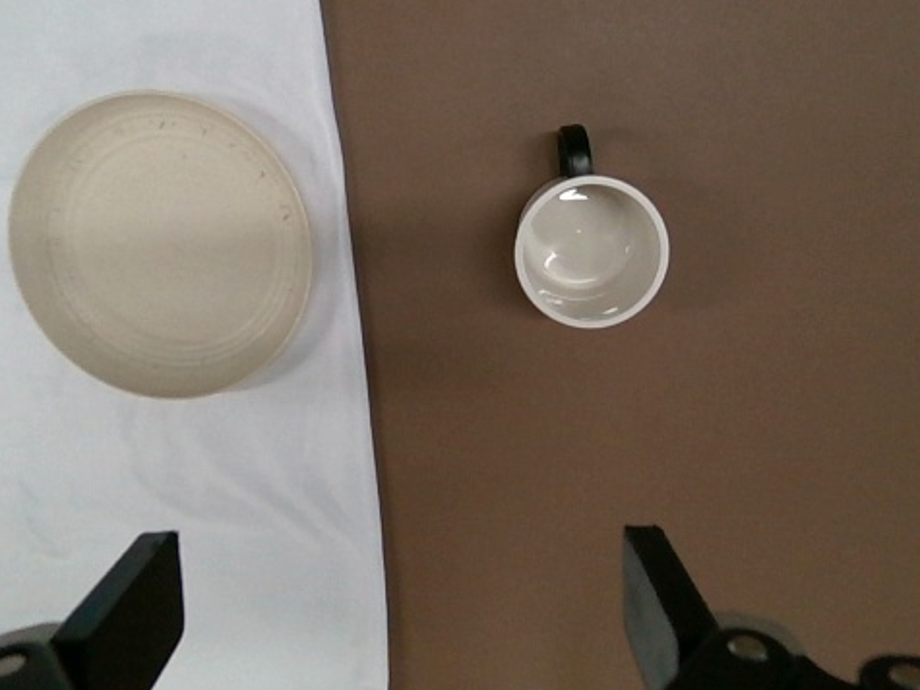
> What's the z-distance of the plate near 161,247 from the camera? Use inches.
22 in
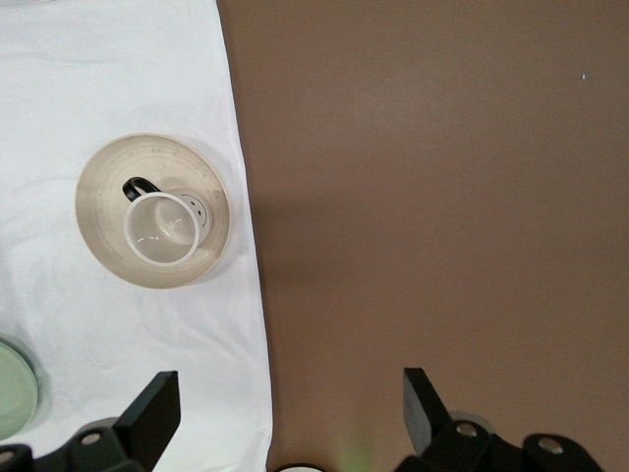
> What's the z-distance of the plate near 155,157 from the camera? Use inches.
21 in
